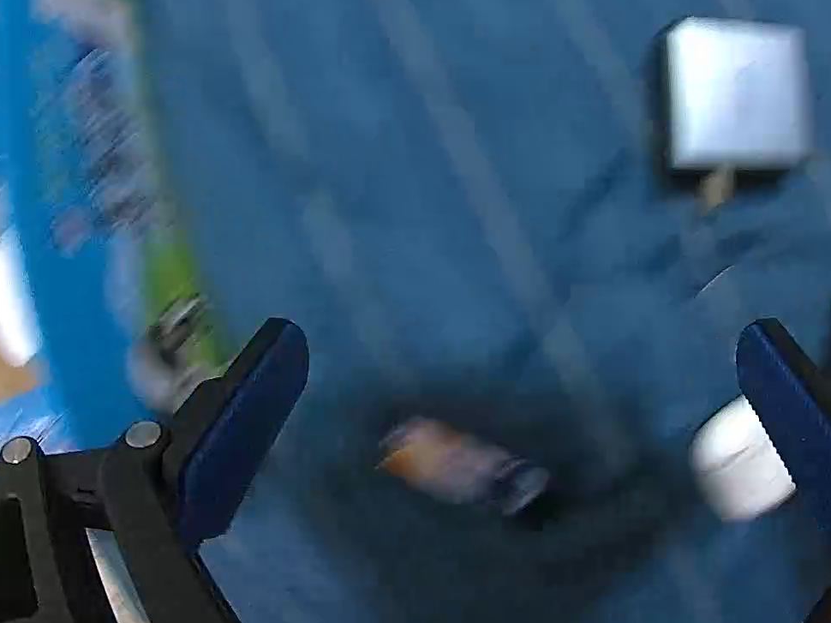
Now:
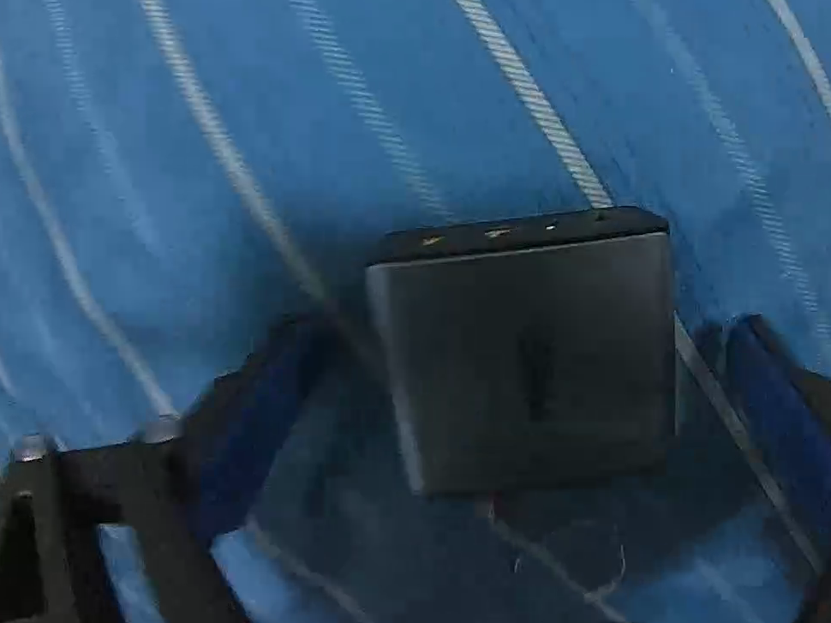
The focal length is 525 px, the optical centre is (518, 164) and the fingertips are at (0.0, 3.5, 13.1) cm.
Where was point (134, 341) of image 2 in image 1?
[459, 95]
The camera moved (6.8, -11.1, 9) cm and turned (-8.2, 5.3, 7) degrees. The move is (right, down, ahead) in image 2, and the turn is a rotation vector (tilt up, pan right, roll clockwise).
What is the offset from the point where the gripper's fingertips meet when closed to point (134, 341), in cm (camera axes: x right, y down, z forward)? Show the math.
In image 1: (459, 95)
Lens distortion: too large to triangulate
Estimated depth ~ 12.6 cm
Right of the camera ~ -12.1 cm
Down from the camera ~ 5.6 cm
From the fingertips = (right, down, depth) - fingertips = (-12.1, 5.6, 12.6) - (0.0, 3.5, 13.1) = (-12.1, 2.1, -0.5) cm
Between the fingers? no
